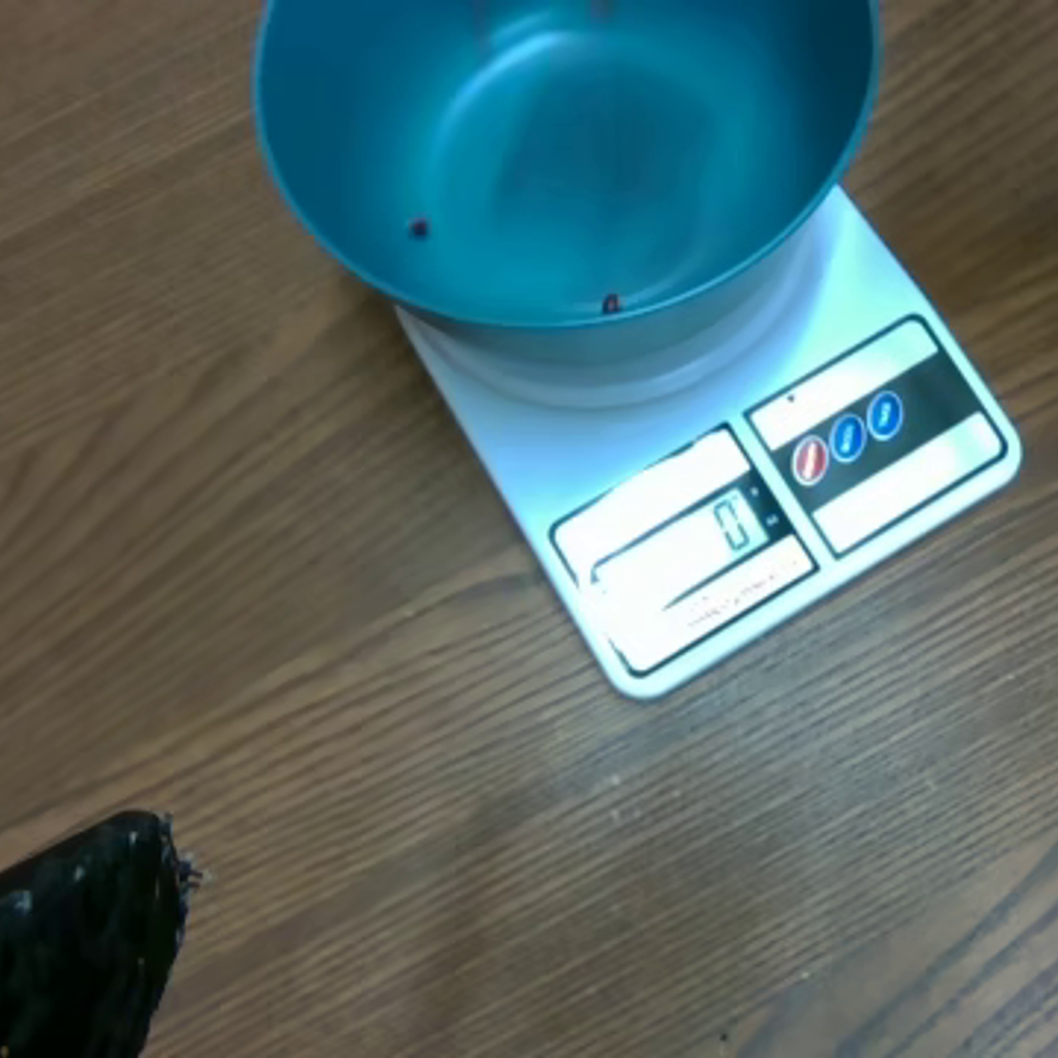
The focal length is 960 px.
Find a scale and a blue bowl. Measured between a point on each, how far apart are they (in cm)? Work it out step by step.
Scale: pixel (718, 471), depth ≈ 30.6 cm
Blue bowl: pixel (548, 160), depth ≈ 31.4 cm
Difference across the image ≈ 11.7 cm
Depth difference = 31.4 - 30.6 = 0.8 cm
Distance = √(difference across the image² + depth difference²) = √(11.7² + 0.8²) = 11.7 cm
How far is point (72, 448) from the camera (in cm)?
34.6
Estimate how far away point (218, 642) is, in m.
0.32
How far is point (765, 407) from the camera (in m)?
0.31
